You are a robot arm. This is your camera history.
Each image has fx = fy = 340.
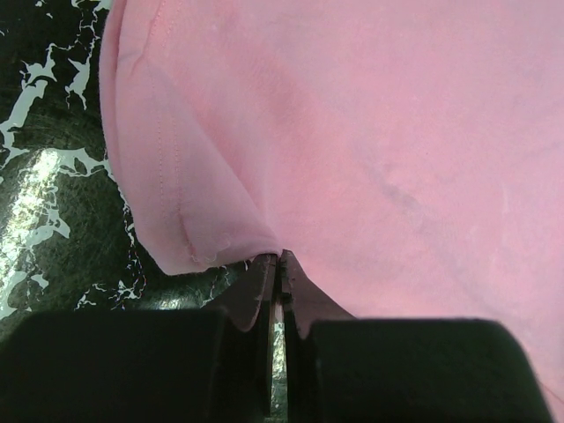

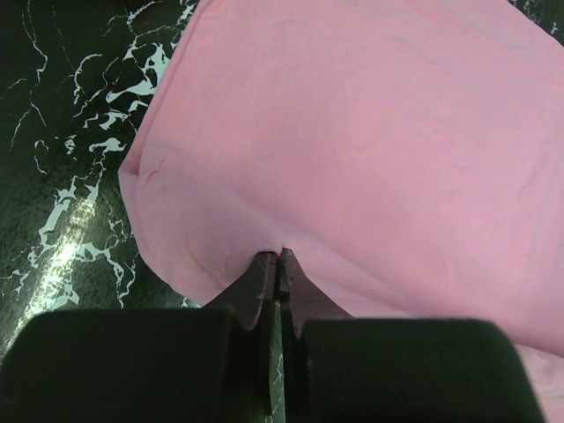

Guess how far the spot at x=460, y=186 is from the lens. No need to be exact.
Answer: About 14in from the camera.
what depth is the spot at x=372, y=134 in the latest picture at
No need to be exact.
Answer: 12in from the camera.
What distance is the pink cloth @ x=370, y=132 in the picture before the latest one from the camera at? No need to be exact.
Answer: I'd estimate 9in.
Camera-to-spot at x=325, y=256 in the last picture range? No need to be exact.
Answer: 12in, roughly.
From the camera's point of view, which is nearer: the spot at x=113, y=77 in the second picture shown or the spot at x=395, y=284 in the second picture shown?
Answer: The spot at x=113, y=77 in the second picture shown is nearer the lens.
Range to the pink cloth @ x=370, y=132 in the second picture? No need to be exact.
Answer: The camera is 12in from the pink cloth @ x=370, y=132 in the second picture.
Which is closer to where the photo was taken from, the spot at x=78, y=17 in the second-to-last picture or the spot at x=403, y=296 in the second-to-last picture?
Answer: The spot at x=78, y=17 in the second-to-last picture sits closer.
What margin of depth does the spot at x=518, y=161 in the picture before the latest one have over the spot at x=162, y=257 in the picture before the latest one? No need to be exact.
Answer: 5in farther.
